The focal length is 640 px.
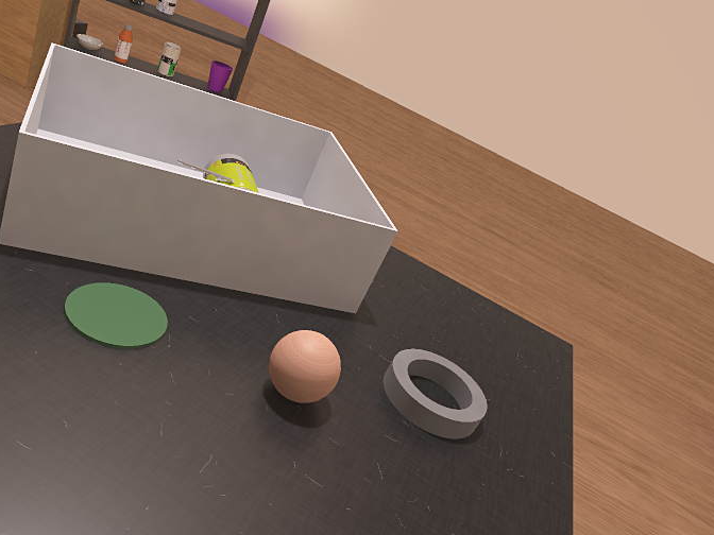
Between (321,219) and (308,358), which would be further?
(321,219)

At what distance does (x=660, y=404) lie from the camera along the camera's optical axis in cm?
245.3

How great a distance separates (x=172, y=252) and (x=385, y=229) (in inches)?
9.29

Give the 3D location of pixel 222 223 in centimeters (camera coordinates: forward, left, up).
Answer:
(66.7, 14.1, 4.6)

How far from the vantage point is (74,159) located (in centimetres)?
58.5

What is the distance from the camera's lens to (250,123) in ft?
3.03

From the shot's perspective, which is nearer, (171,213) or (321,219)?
(171,213)

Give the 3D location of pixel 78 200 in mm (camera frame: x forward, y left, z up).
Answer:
(607, 270, 65)

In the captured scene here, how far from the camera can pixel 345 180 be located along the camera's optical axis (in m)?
0.88

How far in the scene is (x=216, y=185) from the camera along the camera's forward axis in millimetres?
641

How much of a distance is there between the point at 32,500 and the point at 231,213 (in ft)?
1.12

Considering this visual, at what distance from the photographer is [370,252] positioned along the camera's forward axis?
0.74 m

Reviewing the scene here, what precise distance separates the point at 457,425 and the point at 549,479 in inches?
4.56

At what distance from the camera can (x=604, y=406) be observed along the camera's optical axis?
2.25 metres

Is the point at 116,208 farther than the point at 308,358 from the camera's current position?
Yes

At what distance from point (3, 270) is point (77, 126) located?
1.121 ft

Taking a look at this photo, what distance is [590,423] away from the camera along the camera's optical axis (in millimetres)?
2112
